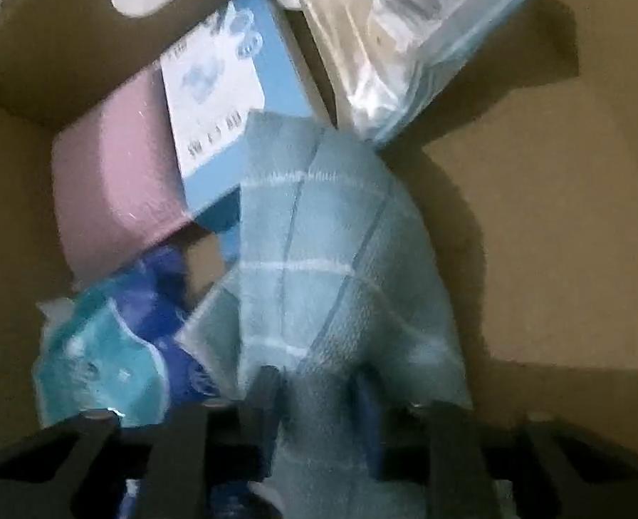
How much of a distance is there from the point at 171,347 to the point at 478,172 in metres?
0.128

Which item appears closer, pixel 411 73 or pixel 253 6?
pixel 411 73

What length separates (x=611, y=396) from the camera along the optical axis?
5.62 inches

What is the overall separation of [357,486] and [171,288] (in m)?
0.121

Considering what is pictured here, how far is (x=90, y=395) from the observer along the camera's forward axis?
193mm

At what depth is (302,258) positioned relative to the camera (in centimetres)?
14.2

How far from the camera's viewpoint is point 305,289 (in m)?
0.138

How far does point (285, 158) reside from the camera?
0.503ft

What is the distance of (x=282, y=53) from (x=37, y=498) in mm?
194

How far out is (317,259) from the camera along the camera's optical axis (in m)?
0.141

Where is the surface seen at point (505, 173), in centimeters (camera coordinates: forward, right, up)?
(17.3, 6.4, 2.9)

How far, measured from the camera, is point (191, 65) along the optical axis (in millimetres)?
237

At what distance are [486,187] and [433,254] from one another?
0.109 feet

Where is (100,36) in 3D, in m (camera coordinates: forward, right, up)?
(0.234, -0.109, 0.112)

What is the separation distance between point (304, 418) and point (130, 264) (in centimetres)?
13.7

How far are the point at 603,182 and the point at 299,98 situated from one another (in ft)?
0.380

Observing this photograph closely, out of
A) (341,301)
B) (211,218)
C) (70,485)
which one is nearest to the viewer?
(70,485)

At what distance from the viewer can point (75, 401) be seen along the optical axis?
19.6 cm

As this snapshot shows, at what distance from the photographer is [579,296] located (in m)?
0.154

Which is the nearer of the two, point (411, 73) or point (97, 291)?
point (411, 73)

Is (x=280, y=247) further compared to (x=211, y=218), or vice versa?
(x=211, y=218)

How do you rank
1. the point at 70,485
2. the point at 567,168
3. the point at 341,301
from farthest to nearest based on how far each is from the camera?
the point at 567,168, the point at 341,301, the point at 70,485

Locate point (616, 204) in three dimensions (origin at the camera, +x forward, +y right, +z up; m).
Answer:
(0.152, 0.095, 0.018)
